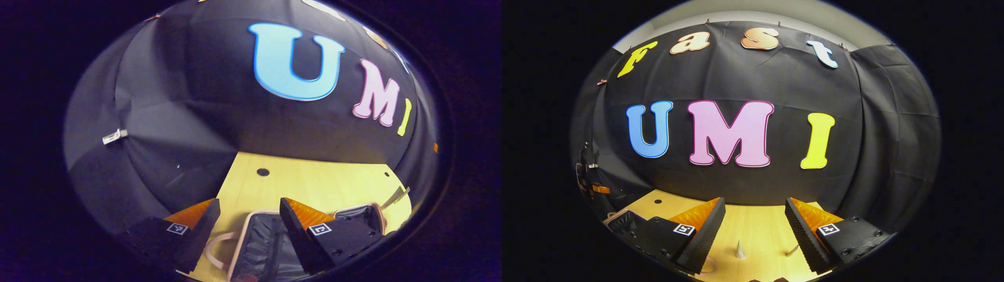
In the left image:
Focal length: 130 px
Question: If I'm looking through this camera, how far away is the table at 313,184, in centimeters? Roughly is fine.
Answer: Close to 41 cm.

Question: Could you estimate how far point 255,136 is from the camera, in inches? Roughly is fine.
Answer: It's roughly 19 in from the lens.

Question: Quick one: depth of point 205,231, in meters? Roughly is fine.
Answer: Somewhere near 0.08 m.

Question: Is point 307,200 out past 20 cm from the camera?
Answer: yes

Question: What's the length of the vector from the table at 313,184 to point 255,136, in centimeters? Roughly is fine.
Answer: Straight line: 31 cm.

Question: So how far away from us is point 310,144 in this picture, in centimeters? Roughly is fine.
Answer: Around 47 cm.

